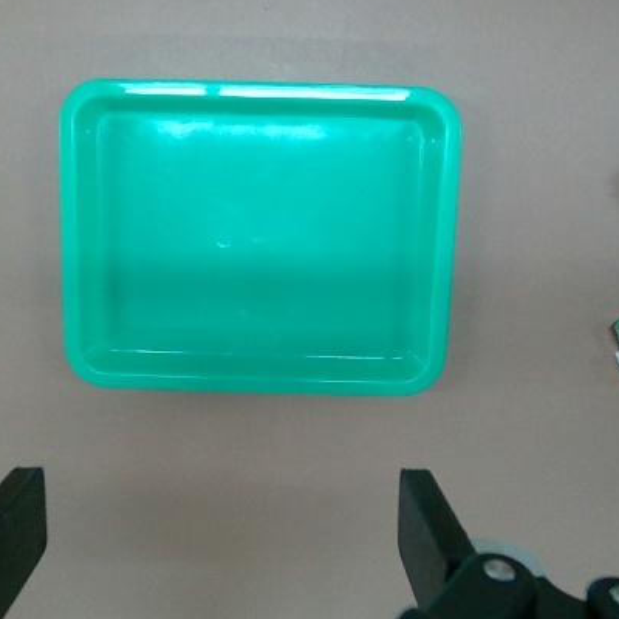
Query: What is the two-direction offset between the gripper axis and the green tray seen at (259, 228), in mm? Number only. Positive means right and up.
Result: [7, 53]
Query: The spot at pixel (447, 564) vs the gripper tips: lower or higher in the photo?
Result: lower
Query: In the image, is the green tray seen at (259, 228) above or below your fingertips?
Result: above
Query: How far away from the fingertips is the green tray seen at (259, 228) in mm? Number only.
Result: 376
